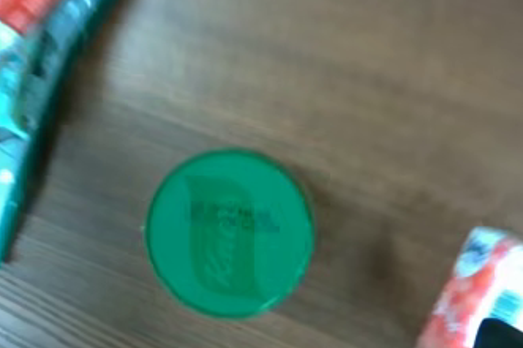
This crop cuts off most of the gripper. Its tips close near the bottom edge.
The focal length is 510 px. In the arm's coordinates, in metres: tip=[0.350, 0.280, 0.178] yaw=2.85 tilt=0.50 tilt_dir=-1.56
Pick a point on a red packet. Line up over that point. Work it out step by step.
Red packet: at (511, 280)
Going straight down, the gripper lands at: (267, 260)
Error right in the image ≈ 0.096 m
Error up in the image ≈ -0.010 m
Image right, in the arm's axes = (cos(yaw), sin(yaw)) = (cos(2.85), sin(2.85)) = (-0.958, 0.287)
Image up, in the arm's axes = (-sin(yaw), cos(yaw)) = (-0.287, -0.958)
Move = error right * image right + error up * image up = 0.096 * (-0.958, 0.287) + (-0.010) * (-0.287, -0.958) = (-0.089, 0.037) m
Goal = tip + move = (0.350, 0.280) + (-0.089, 0.037) = (0.261, 0.317) m
Distance to move = sqrt((-0.089)^2 + 0.037^2) = 0.096 m
Lined up to begin with (within 0.02 m)? 0.096 >= 0.02, so no
